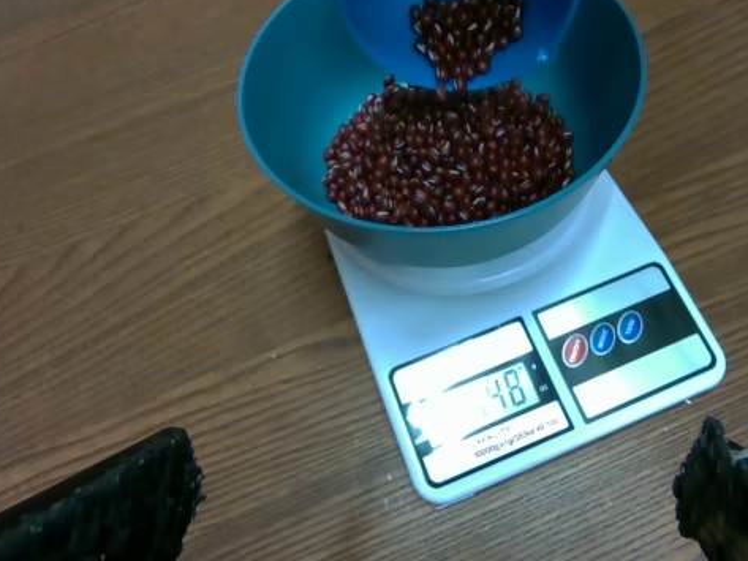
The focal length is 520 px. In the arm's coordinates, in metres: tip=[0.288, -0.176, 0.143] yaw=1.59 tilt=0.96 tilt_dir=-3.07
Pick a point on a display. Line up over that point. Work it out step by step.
Display: at (479, 399)
Going straight down, the gripper lands at: (472, 515)
Error right in the picture ≈ 0.005 m
Error up in the picture ≈ 0.047 m
Picture right, in the arm's axes = (cos(yaw), sin(yaw)) = (cos(1.59), sin(1.59)) = (-0.019, 1.000)
Picture up, in the arm's axes = (-sin(yaw), cos(yaw)) = (-1.000, -0.019)
Move = error right · picture right + error up · picture up = 0.005 · (-0.019, 1.000) + 0.047 · (-1.000, -0.019) = (-0.047, 0.004) m
New position = tip + move = (0.288, -0.176) + (-0.047, 0.004) = (0.241, -0.172) m
Distance to move = √((-0.047)² + 0.004²) = 0.047 m
Already lined up (within 0.02 m)? 0.047 ≥ 0.02, so no
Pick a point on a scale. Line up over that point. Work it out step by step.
Scale: at (647, 364)
Going straight down, the gripper lands at: (472, 515)
Error right in the picture ≈ 0.081 m
Error up in the picture ≈ 0.061 m
Picture right, in the arm's axes = (cos(yaw), sin(yaw)) = (cos(1.59), sin(1.59)) = (-0.019, 1.000)
Picture up, in the arm's axes = (-sin(yaw), cos(yaw)) = (-1.000, -0.019)
Move = error right · picture right + error up · picture up = 0.081 · (-0.019, 1.000) + 0.061 · (-1.000, -0.019) = (-0.063, 0.080) m
New position = tip + move = (0.288, -0.176) + (-0.063, 0.080) = (0.225, -0.096) m
Distance to move = √((-0.063)² + 0.080²) = 0.102 m
Already lined up (within 0.02 m)? 0.102 ≥ 0.02, so no
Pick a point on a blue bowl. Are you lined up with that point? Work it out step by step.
Blue bowl: at (283, 109)
Going straight down, the gripper lands at: (472, 515)
Error right in the picture ≈ -0.083 m
Error up in the picture ≈ 0.168 m
Picture right, in the arm's axes = (cos(yaw), sin(yaw)) = (cos(1.59), sin(1.59)) = (-0.019, 1.000)
Picture up, in the arm's axes = (-sin(yaw), cos(yaw)) = (-1.000, -0.019)
Move = error right · picture right + error up · picture up = -0.083 · (-0.019, 1.000) + 0.168 · (-1.000, -0.019) = (-0.166, -0.086) m
New position = tip + move = (0.288, -0.176) + (-0.166, -0.086) = (0.122, -0.262) m
Distance to move = √((-0.166)² + (-0.086)²) = 0.187 m
Lined up (within 0.02 m)? 0.187 ≥ 0.02, so no
